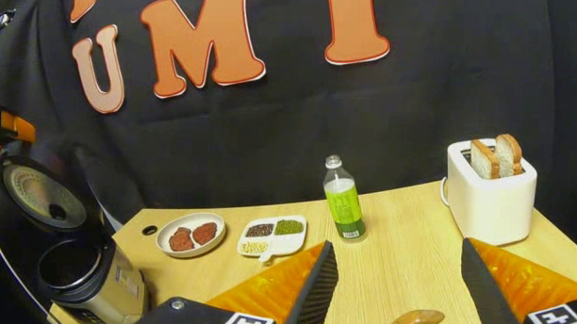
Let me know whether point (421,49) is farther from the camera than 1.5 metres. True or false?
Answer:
False
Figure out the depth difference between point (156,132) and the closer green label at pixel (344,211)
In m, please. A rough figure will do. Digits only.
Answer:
0.32
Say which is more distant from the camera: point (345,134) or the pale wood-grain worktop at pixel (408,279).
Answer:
point (345,134)
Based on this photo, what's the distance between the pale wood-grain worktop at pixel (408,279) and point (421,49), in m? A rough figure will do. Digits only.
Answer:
0.59
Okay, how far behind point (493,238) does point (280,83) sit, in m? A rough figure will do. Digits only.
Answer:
0.34
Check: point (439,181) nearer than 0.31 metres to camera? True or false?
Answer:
False
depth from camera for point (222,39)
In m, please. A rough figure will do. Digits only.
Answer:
0.72
